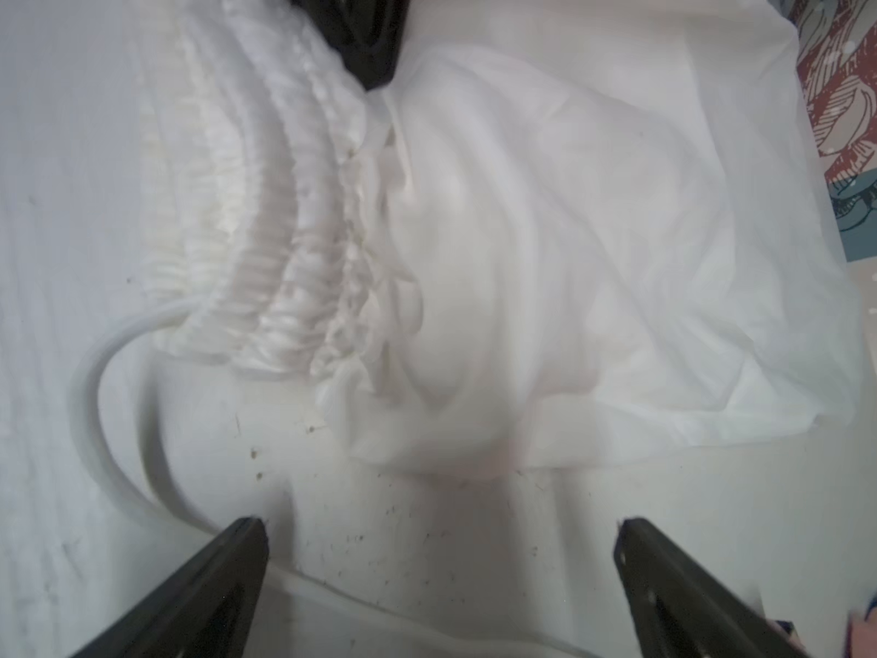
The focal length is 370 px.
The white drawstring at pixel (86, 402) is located 3.9 in from the end effector's fingertips.
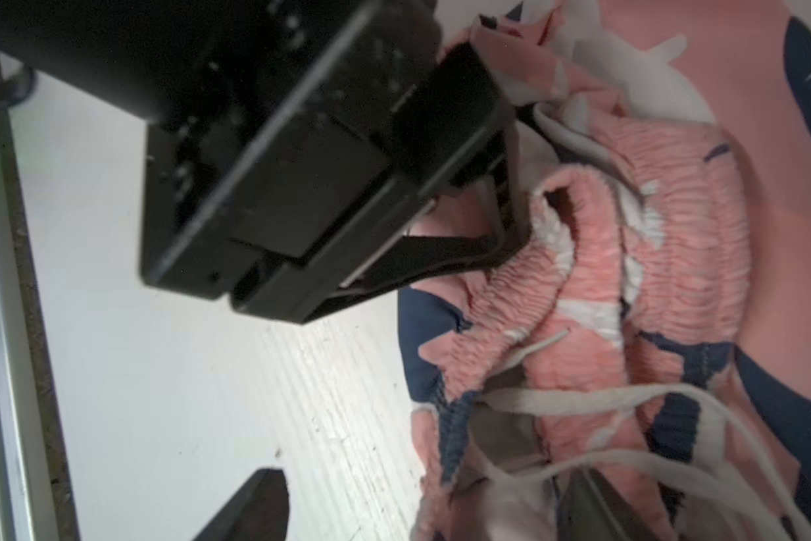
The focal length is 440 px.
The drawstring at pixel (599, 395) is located 2.1 in from the end effector's fingertips.
